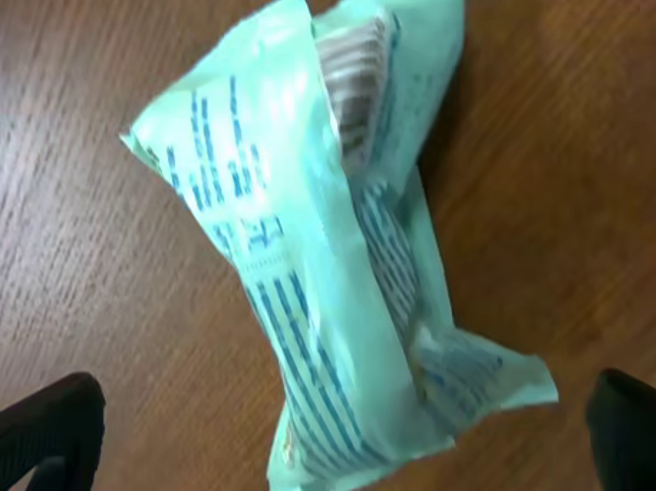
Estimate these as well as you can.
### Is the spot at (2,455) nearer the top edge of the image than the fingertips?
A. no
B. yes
A

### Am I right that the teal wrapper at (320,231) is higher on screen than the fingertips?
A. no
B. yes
B

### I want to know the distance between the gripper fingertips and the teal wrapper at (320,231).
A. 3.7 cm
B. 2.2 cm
A

